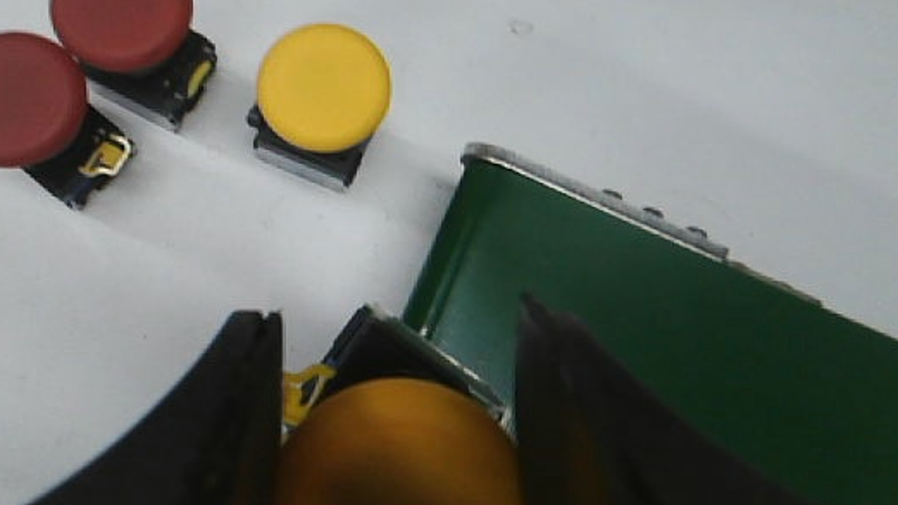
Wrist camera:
Question: Need depth of the red button at (12, 92) from the camera. Answer in m. Use a full sentence.
Answer: The depth of the red button at (12, 92) is 0.231 meters.

Question: Need depth of the yellow button at (323, 80) from the camera. Answer in m. Use a full sentence.
Answer: The depth of the yellow button at (323, 80) is 0.243 meters.

Question: Judging by the image, how wide do you think the yellow button at (323, 80) is (m)? Use a full sentence.
Answer: The yellow button at (323, 80) is roughly 0.038 meters across.

Question: Taking depth into account, what's the distance between the yellow button at (323, 80) and the red button at (12, 92) (m)? Use a full sentence.
Answer: The vector from the yellow button at (323, 80) to the red button at (12, 92) has a length of 0.084 meters.

